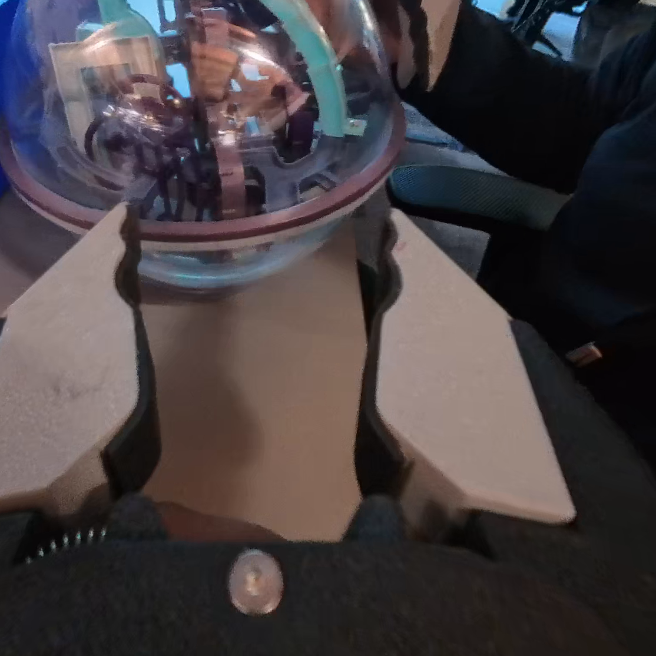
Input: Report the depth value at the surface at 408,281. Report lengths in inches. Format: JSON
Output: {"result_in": 4.0}
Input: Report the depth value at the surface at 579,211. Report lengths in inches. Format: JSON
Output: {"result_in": 12.6}
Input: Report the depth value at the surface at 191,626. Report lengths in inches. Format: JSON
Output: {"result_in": 2.0}
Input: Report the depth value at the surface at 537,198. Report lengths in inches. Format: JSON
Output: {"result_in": 20.7}
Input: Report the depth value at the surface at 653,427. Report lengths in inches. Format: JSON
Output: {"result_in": 10.2}
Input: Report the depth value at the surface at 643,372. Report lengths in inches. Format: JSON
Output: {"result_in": 10.5}
